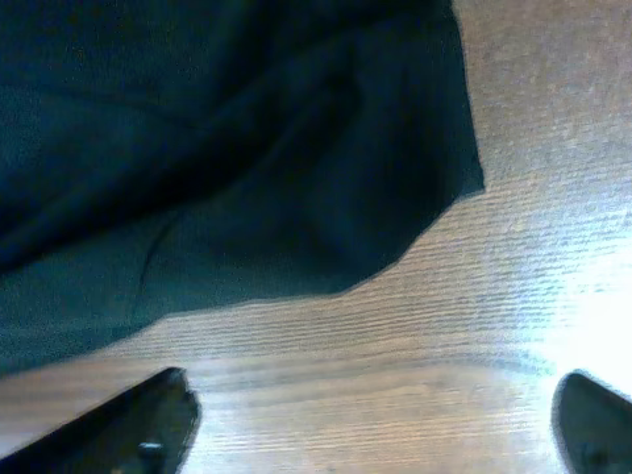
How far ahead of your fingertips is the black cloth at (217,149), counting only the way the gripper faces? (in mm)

88

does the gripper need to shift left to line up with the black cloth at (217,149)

Yes

